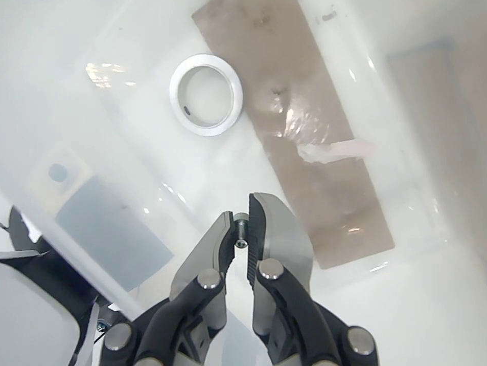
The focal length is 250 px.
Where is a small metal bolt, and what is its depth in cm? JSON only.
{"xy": [240, 233], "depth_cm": 12.2}
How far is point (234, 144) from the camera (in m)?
0.182
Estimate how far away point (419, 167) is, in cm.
16.7
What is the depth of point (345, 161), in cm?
17.4
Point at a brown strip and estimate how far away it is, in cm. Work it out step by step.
Pixel: (303, 121)
Opposite edges: (259, 139), (338, 98)
Size in pixels = √((338 − 259)² + (139 − 98)²) = 89 px
Physical size ≈ 5.7 cm
Depth = focal length × physical size ÷ size in pixels = 250 × 5.7 ÷ 89 = 16.0 cm
